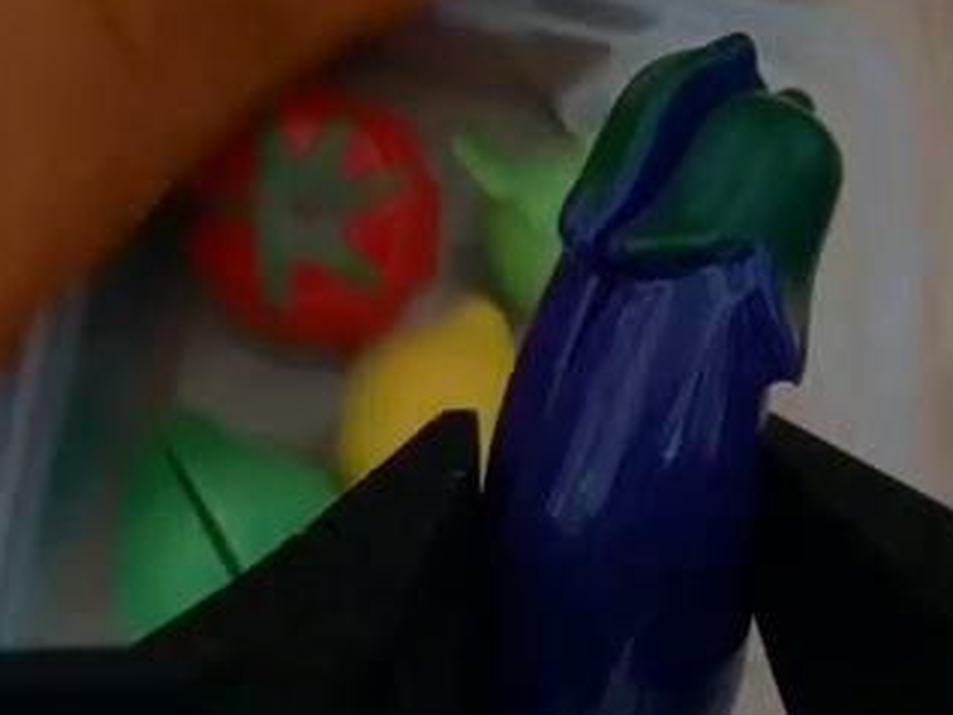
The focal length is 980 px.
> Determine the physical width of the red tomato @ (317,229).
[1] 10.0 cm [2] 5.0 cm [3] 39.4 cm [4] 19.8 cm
[2]
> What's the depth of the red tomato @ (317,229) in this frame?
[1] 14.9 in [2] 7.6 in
[2]
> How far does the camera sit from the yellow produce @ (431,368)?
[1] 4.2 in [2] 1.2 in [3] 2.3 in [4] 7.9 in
[4]
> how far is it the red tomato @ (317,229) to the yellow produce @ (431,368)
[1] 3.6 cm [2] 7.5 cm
[1]
